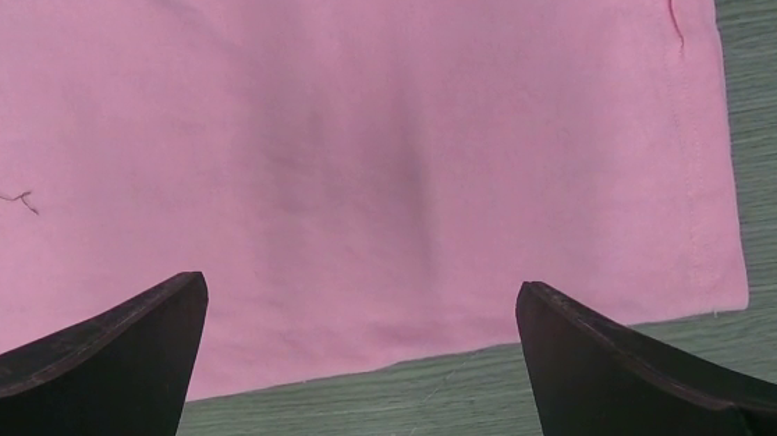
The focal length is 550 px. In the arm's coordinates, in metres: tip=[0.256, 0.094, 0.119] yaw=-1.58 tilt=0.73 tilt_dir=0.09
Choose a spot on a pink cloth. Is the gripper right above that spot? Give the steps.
Pink cloth: pixel (376, 109)
Where the gripper would land: (383, 233)
Gap right in the image ≈ -0.003 m
Gap up in the image ≈ 0.056 m
Image right, in the arm's axes = (cos(yaw), sin(yaw)) = (cos(-1.58), sin(-1.58)) = (-0.009, -1.000)
Image up, in the arm's axes = (-sin(yaw), cos(yaw)) = (1.000, -0.009)
Move = gap right × image right + gap up × image up = -0.003 × (-0.009, -1.000) + 0.056 × (1.000, -0.009) = (0.056, 0.002) m
New position = tip + move = (0.256, 0.094) + (0.056, 0.002) = (0.312, 0.096) m
Length of the move = √(0.056² + 0.002²) = 0.056 m
Lined up (within 0.02 m)? 0.056 ≥ 0.02, so no
